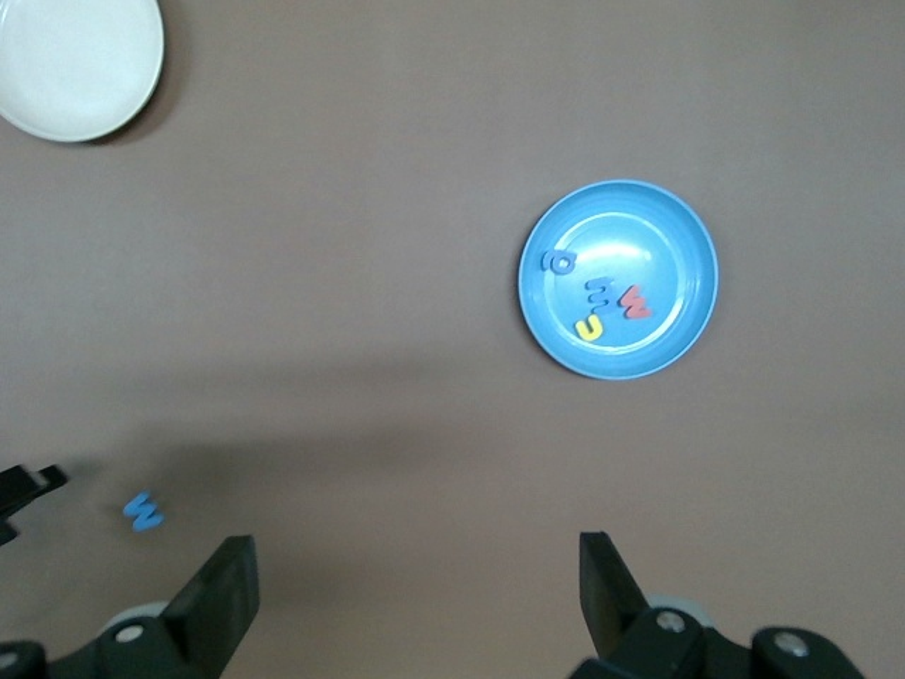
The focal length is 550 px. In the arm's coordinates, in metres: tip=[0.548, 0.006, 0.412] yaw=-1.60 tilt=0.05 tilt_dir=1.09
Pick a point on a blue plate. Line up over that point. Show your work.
Blue plate: at (617, 269)
Going straight down, the gripper lands at: (461, 362)
Offset right in the picture ≈ 0.159 m
Offset up in the picture ≈ 0.094 m
Picture right, in the arm's axes = (cos(yaw), sin(yaw)) = (cos(-1.60), sin(-1.60)) = (-0.029, -1.000)
Picture up, in the arm's axes = (-sin(yaw), cos(yaw)) = (1.000, -0.029)
Move = offset right × picture right + offset up × picture up = 0.159 × (-0.029, -1.000) + 0.094 × (1.000, -0.029) = (0.089, -0.162) m
New position = tip + move = (0.548, 0.006) + (0.089, -0.162) = (0.637, -0.156) m
Length of the move = √(0.089² + (-0.162)²) = 0.185 m
Lined up before the move (within 0.02 m)? 0.185 ≥ 0.02, so no
